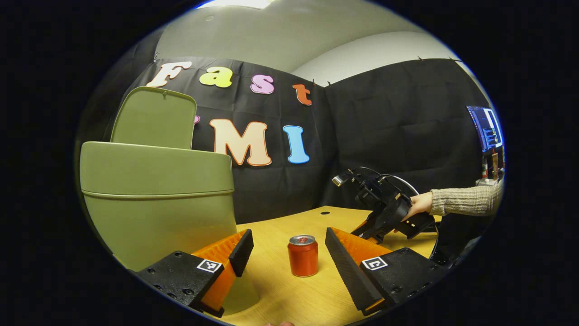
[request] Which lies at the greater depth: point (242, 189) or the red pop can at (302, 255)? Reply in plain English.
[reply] Point (242, 189) is the more distant one.
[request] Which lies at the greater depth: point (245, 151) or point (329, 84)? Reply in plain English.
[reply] Point (329, 84) is the more distant one.
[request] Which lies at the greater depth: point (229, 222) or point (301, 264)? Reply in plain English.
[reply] Point (301, 264) is the more distant one.
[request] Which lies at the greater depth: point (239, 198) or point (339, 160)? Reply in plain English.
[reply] Point (339, 160) is the more distant one.
